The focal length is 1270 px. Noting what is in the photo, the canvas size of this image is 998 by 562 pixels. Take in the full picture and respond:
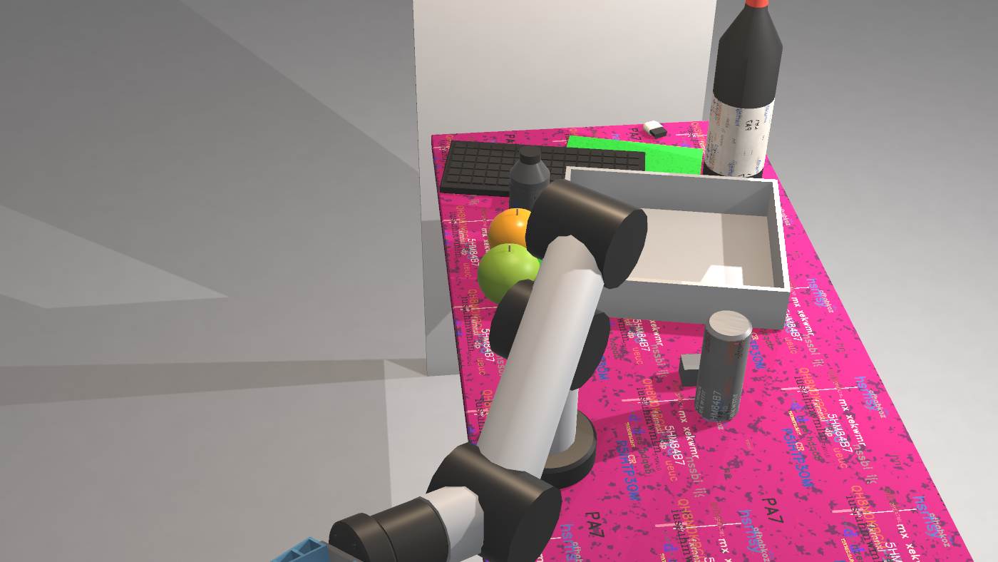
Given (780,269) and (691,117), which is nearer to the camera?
(780,269)

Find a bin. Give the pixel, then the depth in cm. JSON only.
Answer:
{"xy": [699, 247], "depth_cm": 176.9}

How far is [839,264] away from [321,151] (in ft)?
4.55

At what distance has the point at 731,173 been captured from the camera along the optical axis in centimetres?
184.4

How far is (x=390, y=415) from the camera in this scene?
2620 millimetres

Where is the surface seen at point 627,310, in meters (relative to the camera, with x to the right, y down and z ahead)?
(0.167, 0.038, 1.641)

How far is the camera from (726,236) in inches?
70.44

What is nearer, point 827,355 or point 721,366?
point 721,366

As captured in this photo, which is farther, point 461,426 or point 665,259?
point 461,426

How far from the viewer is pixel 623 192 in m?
1.83

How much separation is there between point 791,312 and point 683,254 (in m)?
0.17

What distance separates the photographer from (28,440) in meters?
2.56

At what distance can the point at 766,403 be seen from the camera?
1529 millimetres

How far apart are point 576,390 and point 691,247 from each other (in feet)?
1.52

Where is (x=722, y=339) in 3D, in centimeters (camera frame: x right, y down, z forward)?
(25.1, 6.5, 142.2)

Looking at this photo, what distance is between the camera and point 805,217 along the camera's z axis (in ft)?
10.47

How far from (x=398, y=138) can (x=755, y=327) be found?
1.99m

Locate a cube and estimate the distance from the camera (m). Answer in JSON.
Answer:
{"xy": [689, 369], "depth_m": 1.535}

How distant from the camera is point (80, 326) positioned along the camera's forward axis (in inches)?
111.73
